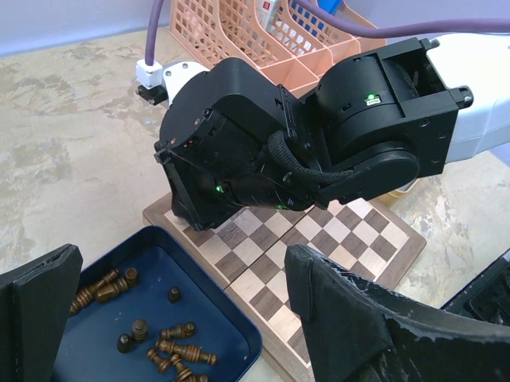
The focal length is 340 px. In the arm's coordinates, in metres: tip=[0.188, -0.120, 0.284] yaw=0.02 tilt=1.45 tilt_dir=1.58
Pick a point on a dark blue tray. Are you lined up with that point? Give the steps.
Dark blue tray: at (91, 361)
Going straight down, the gripper lands at: (163, 360)
Gap right in the picture ≈ -0.074 m
Gap up in the picture ≈ -0.002 m
Picture right, in the arm's axes = (cos(yaw), sin(yaw)) = (cos(0.02), sin(0.02)) = (1.000, 0.020)
Picture up, in the arm's axes = (-sin(yaw), cos(yaw)) = (-0.020, 1.000)
Move = gap right * picture right + gap up * picture up = -0.074 * (1.000, 0.020) + (-0.002) * (-0.020, 1.000) = (-0.074, -0.003) m
New position = tip + move = (0.188, -0.120) + (-0.074, -0.003) = (0.114, -0.123) m
Distance to move = sqrt((-0.074)^2 + (-0.003)^2) = 0.074 m
Lined up (within 0.02 m)? 0.074 >= 0.02, so no
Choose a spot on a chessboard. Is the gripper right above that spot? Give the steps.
Chessboard: at (355, 232)
Going straight down, the gripper lands at: (163, 360)
Gap right in the picture ≈ 0.253 m
Gap up in the picture ≈ 0.166 m
Picture right, in the arm's axes = (cos(yaw), sin(yaw)) = (cos(0.02), sin(0.02)) = (1.000, 0.020)
Picture up, in the arm's axes = (-sin(yaw), cos(yaw)) = (-0.020, 1.000)
Move = gap right * picture right + gap up * picture up = 0.253 * (1.000, 0.020) + 0.166 * (-0.020, 1.000) = (0.250, 0.171) m
New position = tip + move = (0.188, -0.120) + (0.250, 0.171) = (0.438, 0.051) m
Distance to move = sqrt(0.250^2 + 0.171^2) = 0.303 m
Lined up (within 0.02 m)? 0.303 >= 0.02, so no
